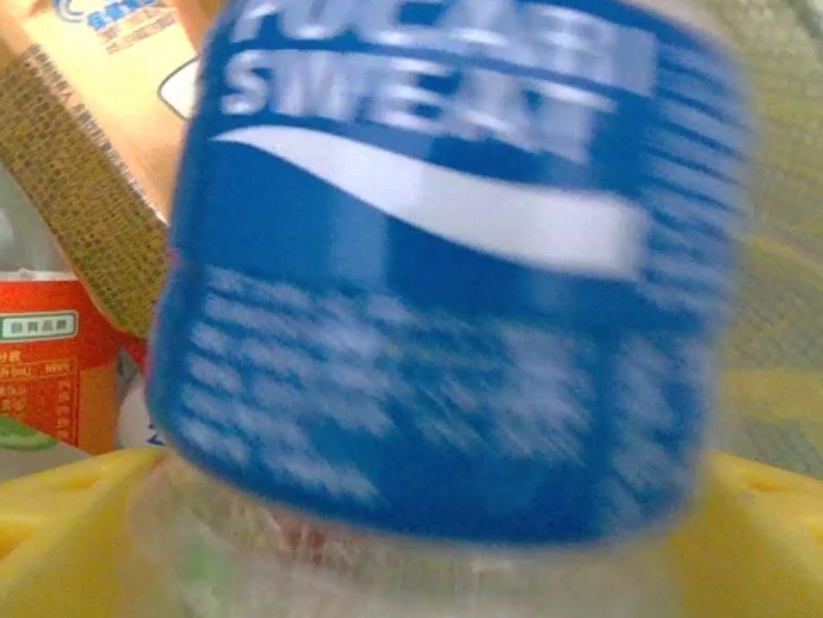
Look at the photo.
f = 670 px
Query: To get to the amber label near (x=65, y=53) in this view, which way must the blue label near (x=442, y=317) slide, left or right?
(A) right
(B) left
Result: B
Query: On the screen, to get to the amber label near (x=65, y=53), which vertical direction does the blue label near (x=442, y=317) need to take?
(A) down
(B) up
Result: B
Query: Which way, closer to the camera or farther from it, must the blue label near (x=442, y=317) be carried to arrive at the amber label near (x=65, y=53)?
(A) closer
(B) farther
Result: B
